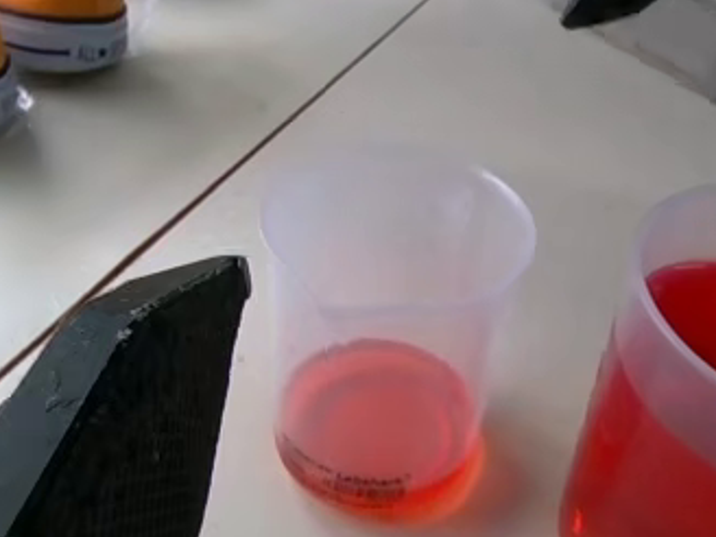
Farther one, pixel 671,398 or pixel 444,201? Answer: pixel 444,201
How far is pixel 171,110 from me, looking through this camera, in cm? Leave out the unit. Answer: 43
Find the depth of pixel 302,457. Measure in cm. Leave out the unit. Answer: 25
